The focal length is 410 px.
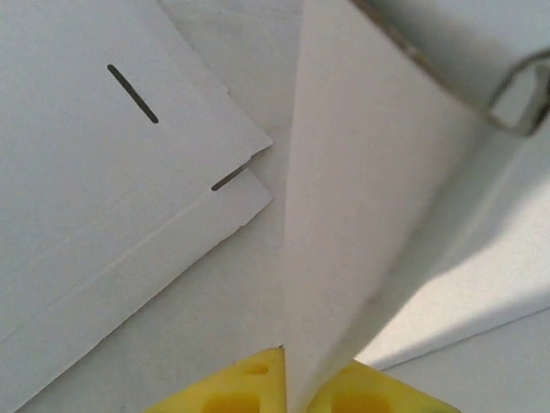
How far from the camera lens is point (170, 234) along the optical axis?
0.673 feet

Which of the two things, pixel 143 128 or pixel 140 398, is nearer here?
pixel 140 398

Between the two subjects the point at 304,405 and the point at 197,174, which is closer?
the point at 304,405

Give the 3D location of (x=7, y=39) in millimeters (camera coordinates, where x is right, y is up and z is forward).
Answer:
(-131, 82, 209)

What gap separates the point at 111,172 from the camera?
0.669 ft

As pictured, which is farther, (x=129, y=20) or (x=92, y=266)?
(x=129, y=20)

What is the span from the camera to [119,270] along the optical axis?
0.193 m

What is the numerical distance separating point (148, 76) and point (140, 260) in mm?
100

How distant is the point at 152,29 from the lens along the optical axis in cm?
23.9

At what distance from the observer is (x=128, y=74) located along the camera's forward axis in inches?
8.76

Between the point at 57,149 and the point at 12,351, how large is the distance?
9.1 centimetres

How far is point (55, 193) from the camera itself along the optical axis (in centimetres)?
19.3

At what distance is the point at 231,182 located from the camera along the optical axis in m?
0.230

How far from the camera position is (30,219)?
0.186 metres

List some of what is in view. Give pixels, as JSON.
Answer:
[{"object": "upright white panel", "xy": [356, 205]}]

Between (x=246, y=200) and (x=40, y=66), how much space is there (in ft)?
0.398

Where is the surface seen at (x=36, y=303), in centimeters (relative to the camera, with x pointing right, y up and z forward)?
(-10.2, -4.1, 17.8)

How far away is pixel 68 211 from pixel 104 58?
0.279 feet
